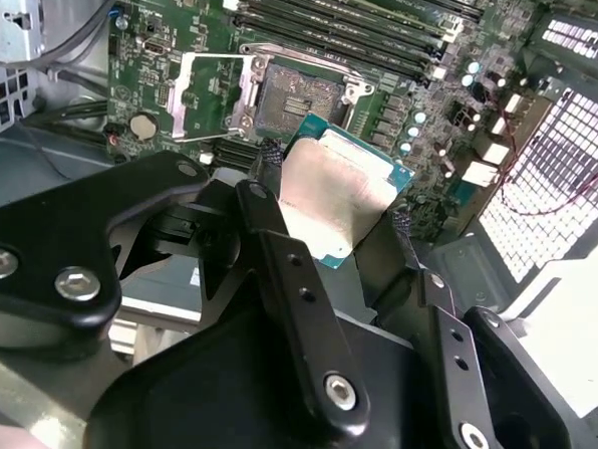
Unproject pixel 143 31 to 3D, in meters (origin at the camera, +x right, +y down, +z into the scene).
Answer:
(-0.109, -0.136, 0.278)

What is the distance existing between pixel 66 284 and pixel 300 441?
0.043 metres

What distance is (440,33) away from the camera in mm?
249

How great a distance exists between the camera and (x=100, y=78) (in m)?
0.312

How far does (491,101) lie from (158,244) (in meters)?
0.279

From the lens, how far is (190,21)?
27.4cm

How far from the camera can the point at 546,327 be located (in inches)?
9.69

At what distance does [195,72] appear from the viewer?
294 mm

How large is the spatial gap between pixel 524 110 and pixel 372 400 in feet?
0.950

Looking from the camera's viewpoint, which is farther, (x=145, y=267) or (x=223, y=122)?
(x=223, y=122)

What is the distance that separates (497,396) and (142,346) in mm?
402

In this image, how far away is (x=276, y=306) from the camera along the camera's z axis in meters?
0.074

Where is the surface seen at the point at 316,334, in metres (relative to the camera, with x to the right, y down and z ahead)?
(0.003, 0.019, 0.070)

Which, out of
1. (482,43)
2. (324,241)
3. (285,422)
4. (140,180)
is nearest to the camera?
(285,422)

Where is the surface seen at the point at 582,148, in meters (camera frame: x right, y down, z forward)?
(0.169, -0.045, 0.235)

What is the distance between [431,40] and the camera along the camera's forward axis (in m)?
0.274

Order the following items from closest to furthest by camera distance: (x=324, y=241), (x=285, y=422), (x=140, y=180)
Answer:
(x=285, y=422)
(x=140, y=180)
(x=324, y=241)

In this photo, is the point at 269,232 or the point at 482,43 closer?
the point at 269,232

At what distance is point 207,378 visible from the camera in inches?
2.41

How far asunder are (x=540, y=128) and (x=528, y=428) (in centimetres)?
24.8

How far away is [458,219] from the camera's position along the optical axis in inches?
13.29

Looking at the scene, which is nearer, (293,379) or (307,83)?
(293,379)

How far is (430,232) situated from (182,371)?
34.4cm
